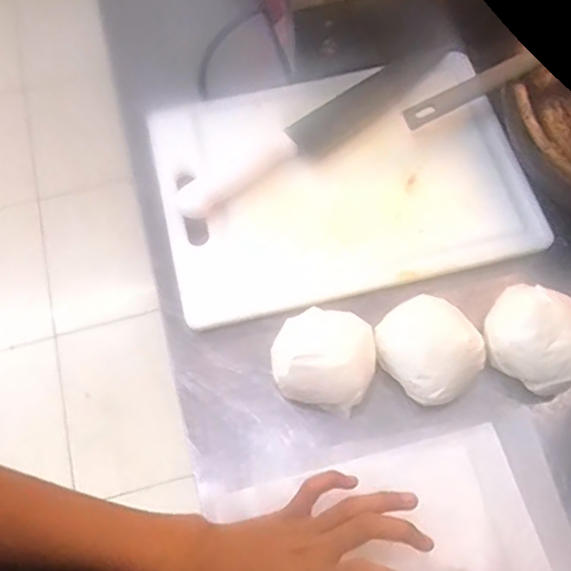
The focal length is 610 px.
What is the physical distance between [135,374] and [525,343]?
1032 millimetres

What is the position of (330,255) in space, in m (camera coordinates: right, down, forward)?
(0.042, -0.027, 0.561)

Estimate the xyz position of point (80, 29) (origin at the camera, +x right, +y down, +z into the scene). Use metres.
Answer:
(-0.545, -0.680, 1.626)

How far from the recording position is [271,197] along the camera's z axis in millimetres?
583

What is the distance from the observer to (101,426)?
1.318 m

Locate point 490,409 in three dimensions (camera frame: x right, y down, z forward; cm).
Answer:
(17.4, 10.5, 51.8)

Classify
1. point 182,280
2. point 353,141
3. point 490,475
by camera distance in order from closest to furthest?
point 490,475, point 182,280, point 353,141

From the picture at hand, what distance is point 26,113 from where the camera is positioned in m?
1.574

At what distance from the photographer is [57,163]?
1511 millimetres

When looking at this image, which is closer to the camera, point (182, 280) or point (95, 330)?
point (182, 280)

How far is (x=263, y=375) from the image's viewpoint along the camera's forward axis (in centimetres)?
53.4

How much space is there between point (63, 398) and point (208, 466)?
94.3cm

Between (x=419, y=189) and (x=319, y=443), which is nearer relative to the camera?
(x=319, y=443)

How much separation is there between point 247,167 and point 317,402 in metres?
0.238

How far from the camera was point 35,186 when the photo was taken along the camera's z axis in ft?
4.900

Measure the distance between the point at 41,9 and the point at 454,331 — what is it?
157.1 centimetres

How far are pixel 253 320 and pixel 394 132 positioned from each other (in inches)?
9.41

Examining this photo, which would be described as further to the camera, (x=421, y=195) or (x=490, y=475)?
(x=421, y=195)

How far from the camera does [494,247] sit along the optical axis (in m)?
0.560

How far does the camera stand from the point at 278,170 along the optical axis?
594 mm

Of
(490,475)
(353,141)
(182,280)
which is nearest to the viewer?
(490,475)

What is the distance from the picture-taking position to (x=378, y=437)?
0.508 metres

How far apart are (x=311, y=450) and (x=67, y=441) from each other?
953 mm
